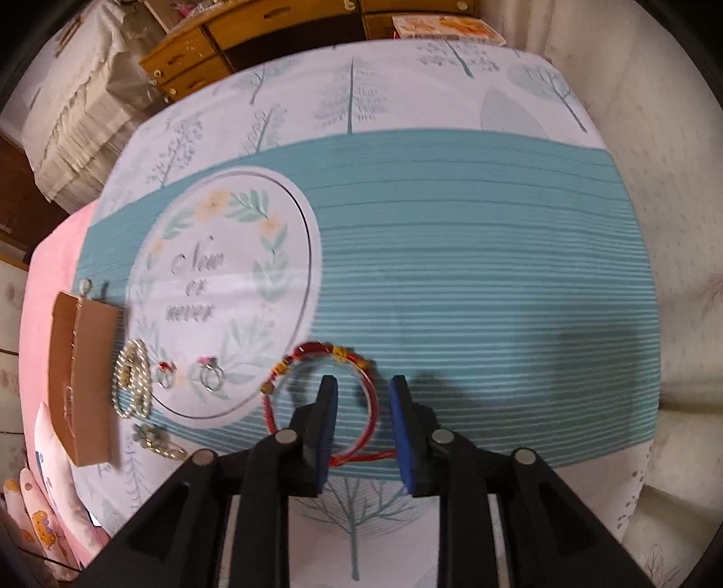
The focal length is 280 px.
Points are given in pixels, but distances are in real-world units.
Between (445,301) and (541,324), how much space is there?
0.188 ft

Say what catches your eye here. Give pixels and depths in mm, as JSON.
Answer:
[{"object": "tablecloth", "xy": [452, 281], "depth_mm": 145}]

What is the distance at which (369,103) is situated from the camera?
18.4cm

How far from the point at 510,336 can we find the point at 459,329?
0.097 ft

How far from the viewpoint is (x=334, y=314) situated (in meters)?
0.153

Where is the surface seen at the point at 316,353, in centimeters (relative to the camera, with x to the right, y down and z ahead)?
(-2.5, 2.3, 14.8)

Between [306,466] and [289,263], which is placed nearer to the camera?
[306,466]

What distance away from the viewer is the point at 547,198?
5.61 inches

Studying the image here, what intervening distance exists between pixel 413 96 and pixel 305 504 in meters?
0.309

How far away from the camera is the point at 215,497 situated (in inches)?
2.10

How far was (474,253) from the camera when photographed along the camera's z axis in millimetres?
145

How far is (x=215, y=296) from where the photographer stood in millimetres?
171

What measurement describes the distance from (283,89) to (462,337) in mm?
292

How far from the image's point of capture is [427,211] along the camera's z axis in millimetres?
155

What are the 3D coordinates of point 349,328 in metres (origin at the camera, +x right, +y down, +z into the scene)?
(-0.007, 0.009, 0.149)

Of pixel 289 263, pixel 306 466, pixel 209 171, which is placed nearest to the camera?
pixel 306 466

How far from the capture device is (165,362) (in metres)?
0.169

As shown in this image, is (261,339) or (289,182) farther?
(289,182)
